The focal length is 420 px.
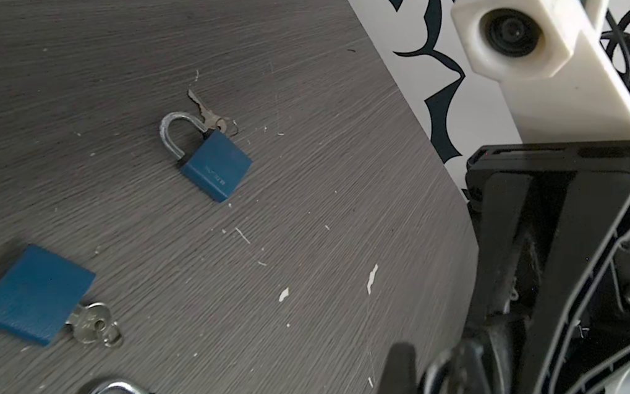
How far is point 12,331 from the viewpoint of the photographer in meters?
0.258

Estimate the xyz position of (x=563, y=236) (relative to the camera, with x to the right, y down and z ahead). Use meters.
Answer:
(0.079, 0.013, 0.120)

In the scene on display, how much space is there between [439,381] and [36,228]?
0.267m

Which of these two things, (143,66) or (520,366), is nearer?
(520,366)

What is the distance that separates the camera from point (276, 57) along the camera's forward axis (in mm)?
470

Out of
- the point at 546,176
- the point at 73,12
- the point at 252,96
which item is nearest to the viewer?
the point at 546,176

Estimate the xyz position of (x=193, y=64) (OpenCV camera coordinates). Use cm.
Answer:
(-10.1, -11.1, 39.4)

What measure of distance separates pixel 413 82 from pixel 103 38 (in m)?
0.476

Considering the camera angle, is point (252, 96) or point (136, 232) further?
point (252, 96)

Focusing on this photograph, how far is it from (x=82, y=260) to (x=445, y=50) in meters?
0.547

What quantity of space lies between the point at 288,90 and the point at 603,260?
39.1 centimetres

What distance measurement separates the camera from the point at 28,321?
0.260m

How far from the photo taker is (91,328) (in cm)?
28.2

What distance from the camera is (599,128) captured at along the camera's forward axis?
136 mm

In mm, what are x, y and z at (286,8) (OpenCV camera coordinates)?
(-32, -218, 514)

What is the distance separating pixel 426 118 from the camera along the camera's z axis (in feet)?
2.316

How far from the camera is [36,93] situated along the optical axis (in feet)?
1.011

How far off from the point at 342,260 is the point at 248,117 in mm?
158

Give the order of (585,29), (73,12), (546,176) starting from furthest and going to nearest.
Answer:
(73,12)
(546,176)
(585,29)

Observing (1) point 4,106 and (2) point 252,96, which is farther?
(2) point 252,96

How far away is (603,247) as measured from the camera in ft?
0.368

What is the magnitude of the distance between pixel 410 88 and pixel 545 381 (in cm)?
64.0

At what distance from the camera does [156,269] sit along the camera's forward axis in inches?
12.57
